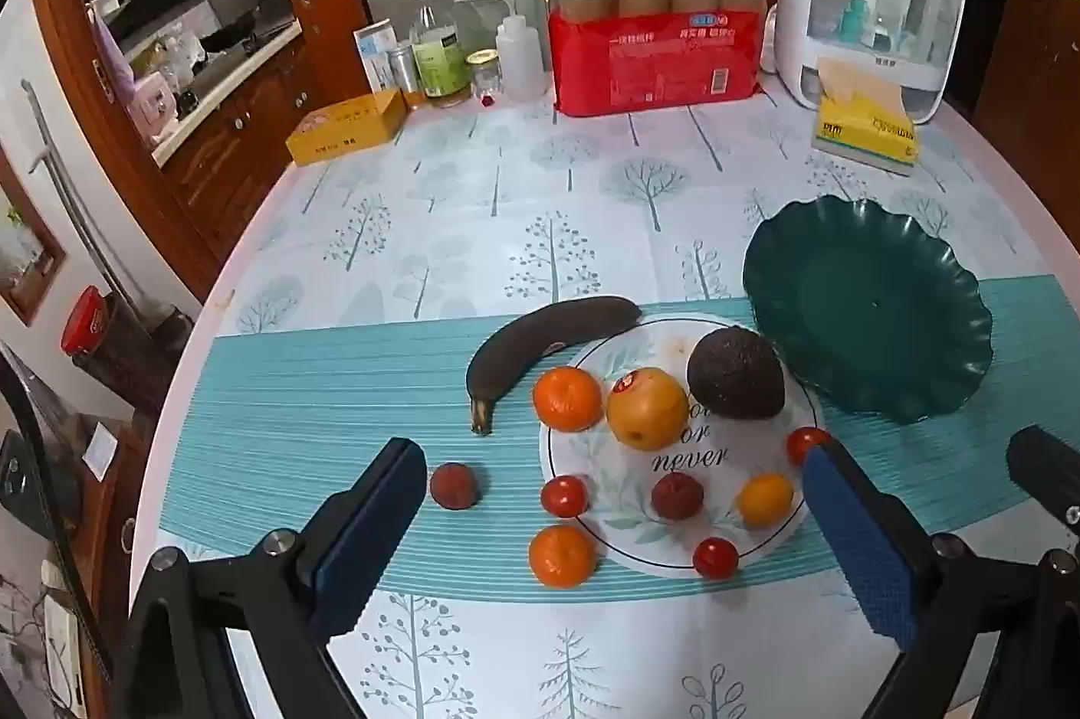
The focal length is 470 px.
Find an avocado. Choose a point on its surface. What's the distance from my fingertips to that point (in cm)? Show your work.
Where the fingertips would meet: at (608, 435), depth ≈ 13.1 cm
Avocado: at (733, 366), depth ≈ 29.1 cm
Ahead = object depth - fingertip depth = 29.1 - 13.1 = 16.0 cm
Right of the fingertips ≈ 7.9 cm
Down from the fingertips ≈ -0.1 cm
Straight-line distance = sqrt(ahead^2 + right^2 + down^2) = sqrt(16.0^2 + 7.9^2 + (-0.1)^2) = 17.8 cm
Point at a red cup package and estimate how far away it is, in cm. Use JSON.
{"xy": [648, 27], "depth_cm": 47.9}
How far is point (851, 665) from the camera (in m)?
0.203
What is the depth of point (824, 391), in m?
0.326
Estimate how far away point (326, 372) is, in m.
0.361
